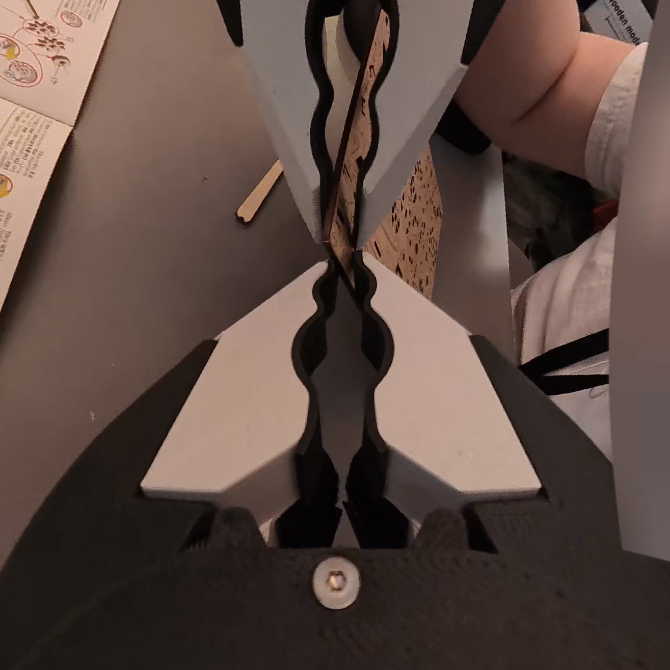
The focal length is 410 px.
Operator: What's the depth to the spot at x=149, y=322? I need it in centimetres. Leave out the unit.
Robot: 19.5
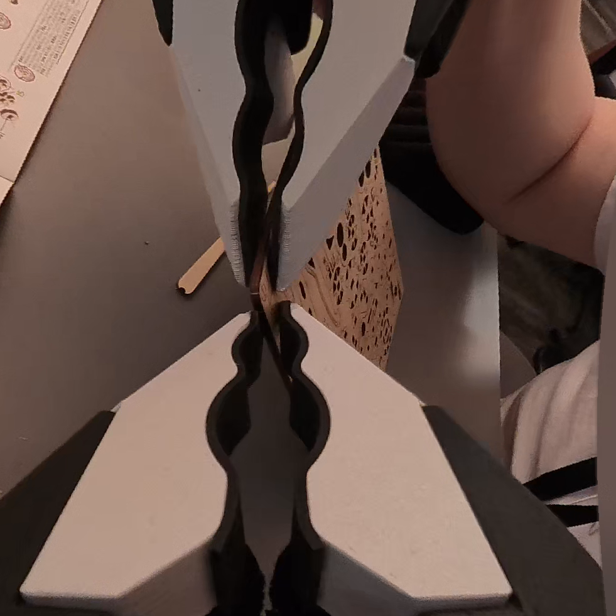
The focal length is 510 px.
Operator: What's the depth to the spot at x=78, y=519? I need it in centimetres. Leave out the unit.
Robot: 6.9
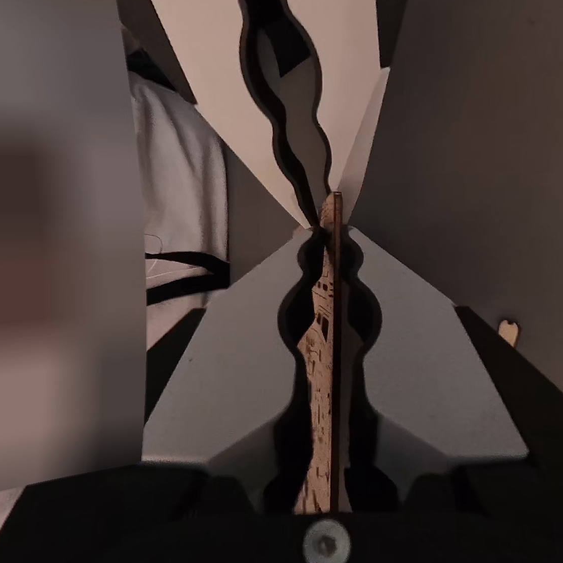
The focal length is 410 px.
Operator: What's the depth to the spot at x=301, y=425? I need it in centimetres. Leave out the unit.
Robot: 7.8
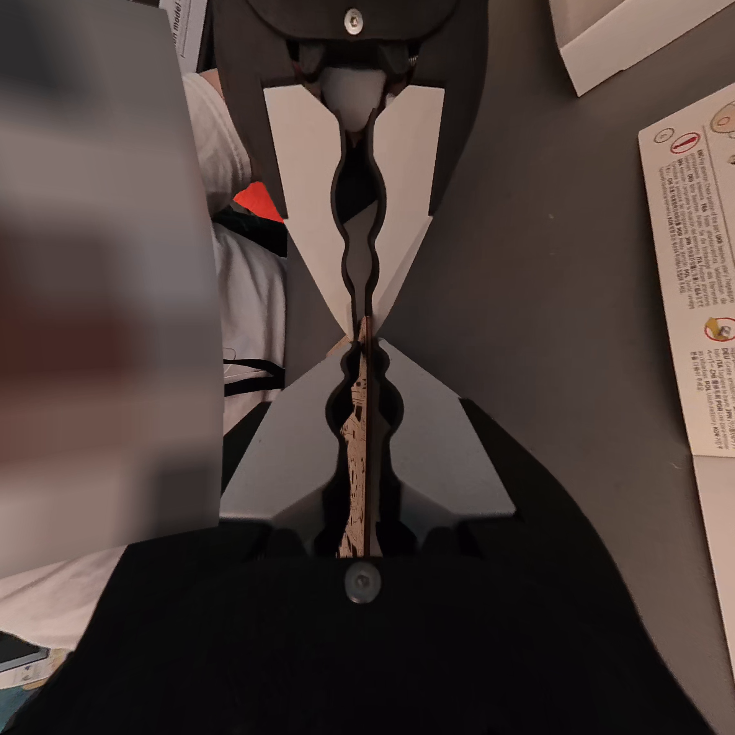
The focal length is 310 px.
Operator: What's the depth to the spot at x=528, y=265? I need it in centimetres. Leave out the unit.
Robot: 18.0
